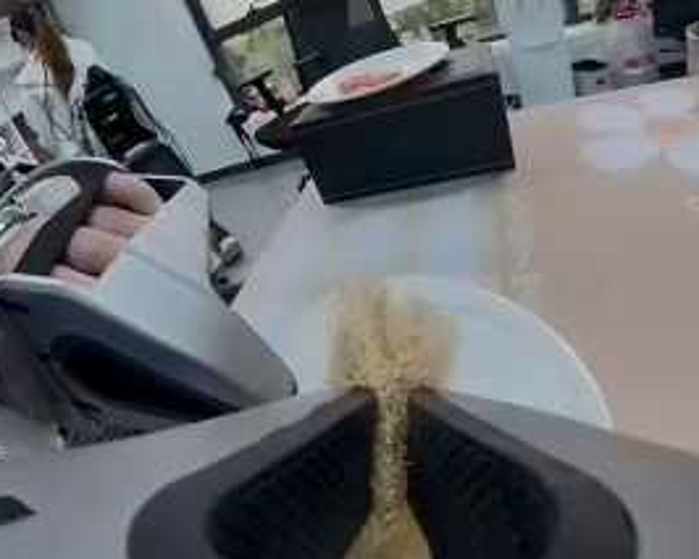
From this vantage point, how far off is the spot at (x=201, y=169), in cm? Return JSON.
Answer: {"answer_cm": 319.0}
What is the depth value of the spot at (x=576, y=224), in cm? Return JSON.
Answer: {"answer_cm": 25.3}
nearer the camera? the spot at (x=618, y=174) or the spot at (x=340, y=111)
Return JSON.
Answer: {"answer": "spot at (x=618, y=174)"}
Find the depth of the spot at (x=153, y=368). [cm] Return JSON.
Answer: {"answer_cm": 10.8}
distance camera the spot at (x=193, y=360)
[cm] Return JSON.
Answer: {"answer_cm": 10.6}
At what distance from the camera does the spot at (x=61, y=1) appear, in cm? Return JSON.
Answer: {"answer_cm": 238.1}
